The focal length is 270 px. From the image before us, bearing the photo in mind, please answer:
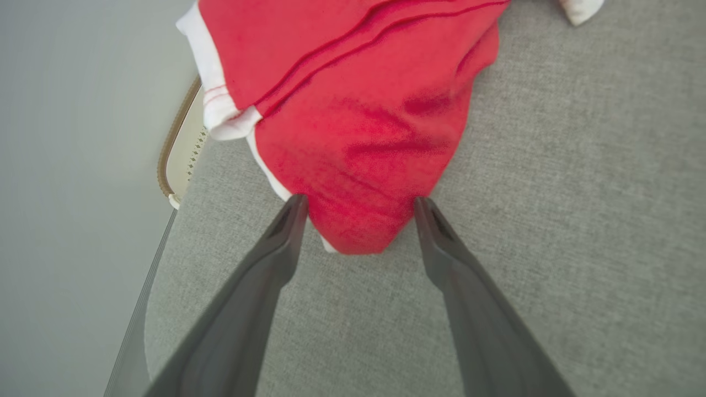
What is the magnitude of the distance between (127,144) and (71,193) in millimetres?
100

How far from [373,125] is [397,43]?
0.030 m

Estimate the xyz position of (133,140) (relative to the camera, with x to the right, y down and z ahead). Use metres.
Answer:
(-0.346, -0.077, 0.413)

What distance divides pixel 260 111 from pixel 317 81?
29 mm

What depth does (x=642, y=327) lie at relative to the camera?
0.284 feet

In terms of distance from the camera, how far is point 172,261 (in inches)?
6.52

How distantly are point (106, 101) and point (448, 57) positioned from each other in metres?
0.474

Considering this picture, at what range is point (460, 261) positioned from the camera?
7.4 centimetres

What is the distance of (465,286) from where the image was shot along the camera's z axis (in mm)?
69

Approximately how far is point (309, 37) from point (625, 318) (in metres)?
0.152

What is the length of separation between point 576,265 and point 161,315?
21.8 centimetres

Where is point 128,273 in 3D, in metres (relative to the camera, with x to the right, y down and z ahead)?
(-0.396, 0.151, 0.461)

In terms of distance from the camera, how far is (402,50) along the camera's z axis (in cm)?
9.1

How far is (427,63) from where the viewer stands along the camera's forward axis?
0.089m

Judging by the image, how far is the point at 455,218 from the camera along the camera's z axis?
0.112 meters

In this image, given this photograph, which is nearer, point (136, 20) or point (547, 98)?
point (547, 98)

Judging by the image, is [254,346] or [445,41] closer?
[254,346]

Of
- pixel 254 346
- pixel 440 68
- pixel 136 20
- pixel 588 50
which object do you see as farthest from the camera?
pixel 136 20

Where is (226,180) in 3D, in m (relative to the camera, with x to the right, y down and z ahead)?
(-0.075, -0.005, 0.160)

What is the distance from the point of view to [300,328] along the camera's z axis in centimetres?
12.4

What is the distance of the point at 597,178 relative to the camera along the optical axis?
0.099m

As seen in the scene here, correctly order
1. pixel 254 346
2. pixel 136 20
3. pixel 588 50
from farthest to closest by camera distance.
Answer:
1. pixel 136 20
2. pixel 588 50
3. pixel 254 346

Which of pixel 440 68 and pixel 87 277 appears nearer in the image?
pixel 440 68
